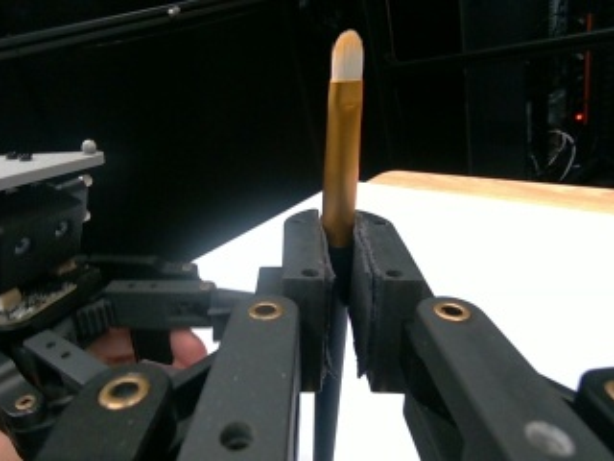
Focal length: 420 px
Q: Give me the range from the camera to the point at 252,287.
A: Around 43.8 cm.
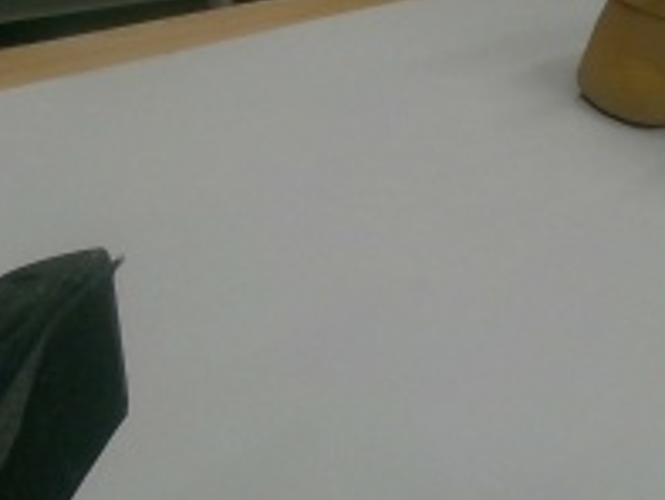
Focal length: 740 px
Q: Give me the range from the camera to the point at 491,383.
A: Around 23.9 cm.
